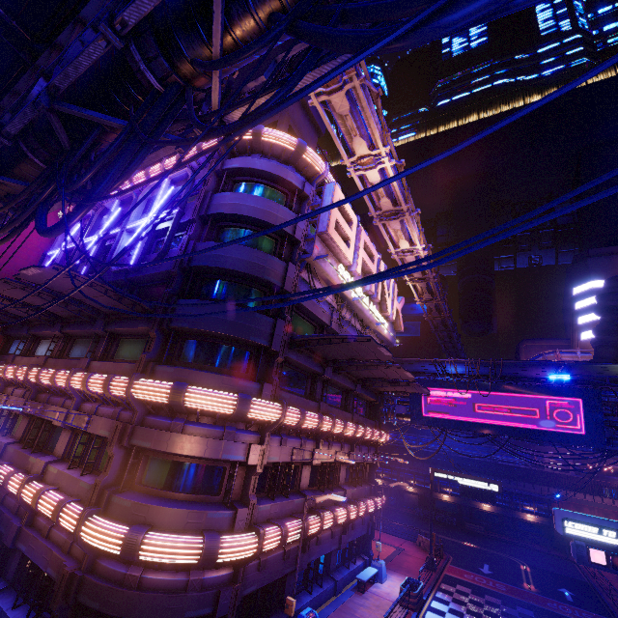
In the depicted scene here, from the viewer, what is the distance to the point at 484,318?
62.0 m

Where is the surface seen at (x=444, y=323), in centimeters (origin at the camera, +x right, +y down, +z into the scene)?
(1829, 202, 4166)

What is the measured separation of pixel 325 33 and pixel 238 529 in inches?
556

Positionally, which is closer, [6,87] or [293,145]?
[6,87]

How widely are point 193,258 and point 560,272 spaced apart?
91.4m

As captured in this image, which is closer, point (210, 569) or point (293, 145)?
point (210, 569)

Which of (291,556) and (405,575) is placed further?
(405,575)

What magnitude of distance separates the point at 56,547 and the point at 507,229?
9166cm

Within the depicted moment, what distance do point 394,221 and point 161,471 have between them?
67.5 feet

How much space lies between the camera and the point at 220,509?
11367mm

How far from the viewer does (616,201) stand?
63.7m

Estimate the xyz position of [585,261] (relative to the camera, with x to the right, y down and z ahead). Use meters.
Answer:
(43.48, -7.51, 48.56)

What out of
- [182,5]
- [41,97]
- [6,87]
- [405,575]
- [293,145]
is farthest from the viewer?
[405,575]

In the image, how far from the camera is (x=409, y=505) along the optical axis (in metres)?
43.7

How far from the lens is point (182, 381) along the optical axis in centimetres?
1216

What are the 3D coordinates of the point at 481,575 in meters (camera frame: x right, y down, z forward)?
(14.12, 21.87, 25.31)

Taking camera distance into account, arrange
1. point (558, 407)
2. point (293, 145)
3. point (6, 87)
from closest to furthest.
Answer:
point (6, 87) → point (293, 145) → point (558, 407)

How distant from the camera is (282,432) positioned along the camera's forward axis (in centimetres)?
1459

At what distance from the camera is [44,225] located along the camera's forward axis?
6.53 m

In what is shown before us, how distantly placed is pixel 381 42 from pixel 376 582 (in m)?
27.3

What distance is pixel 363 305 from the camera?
2147 centimetres

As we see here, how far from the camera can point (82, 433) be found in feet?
45.1

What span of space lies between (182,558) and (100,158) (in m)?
11.5
